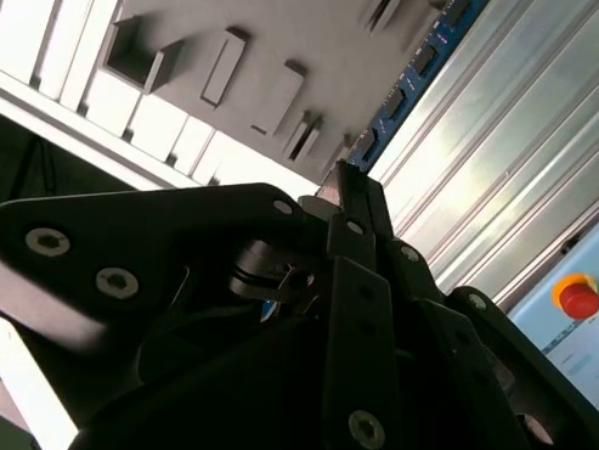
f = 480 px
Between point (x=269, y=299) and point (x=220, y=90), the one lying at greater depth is point (x=220, y=90).
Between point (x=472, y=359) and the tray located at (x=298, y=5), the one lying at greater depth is the tray located at (x=298, y=5).
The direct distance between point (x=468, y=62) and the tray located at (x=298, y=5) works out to 12.8 centimeters.
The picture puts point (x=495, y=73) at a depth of 34.7 centimeters.
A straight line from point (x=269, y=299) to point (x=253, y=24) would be 28.2 centimeters long.
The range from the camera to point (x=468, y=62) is 34.5 centimeters.
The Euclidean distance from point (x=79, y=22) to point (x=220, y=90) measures 11.6 centimeters.
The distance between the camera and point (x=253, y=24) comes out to 34.3 centimeters.
